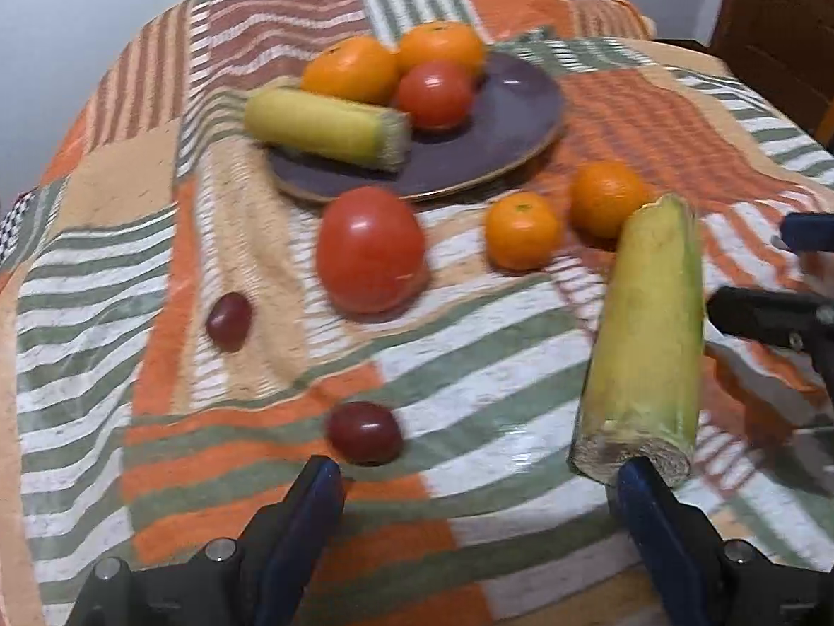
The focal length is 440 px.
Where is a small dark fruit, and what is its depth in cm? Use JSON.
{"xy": [365, 432], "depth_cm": 13.1}
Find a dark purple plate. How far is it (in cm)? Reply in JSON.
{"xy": [517, 109], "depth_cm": 24.8}
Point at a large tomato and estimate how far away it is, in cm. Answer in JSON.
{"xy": [372, 240], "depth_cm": 14.9}
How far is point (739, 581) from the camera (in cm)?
6.1
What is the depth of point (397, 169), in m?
0.218
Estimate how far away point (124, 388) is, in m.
0.151
